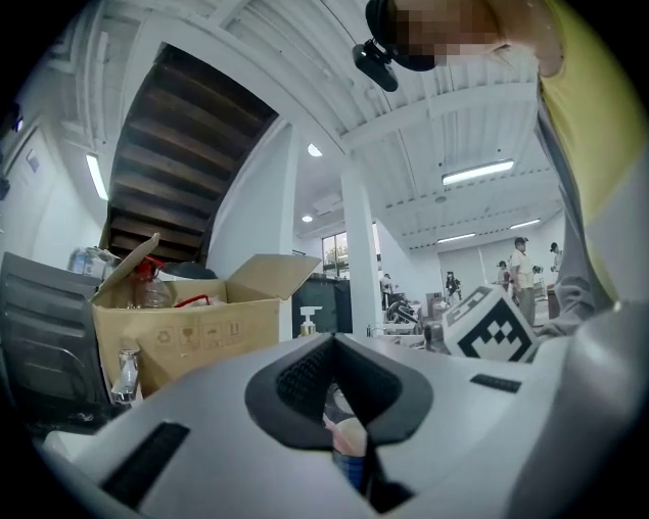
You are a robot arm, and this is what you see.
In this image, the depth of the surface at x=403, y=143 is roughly 1.5 m.
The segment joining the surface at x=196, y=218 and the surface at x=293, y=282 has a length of 1.8 m.
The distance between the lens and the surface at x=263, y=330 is 0.4 m.
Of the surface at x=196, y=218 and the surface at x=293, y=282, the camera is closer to the surface at x=293, y=282.
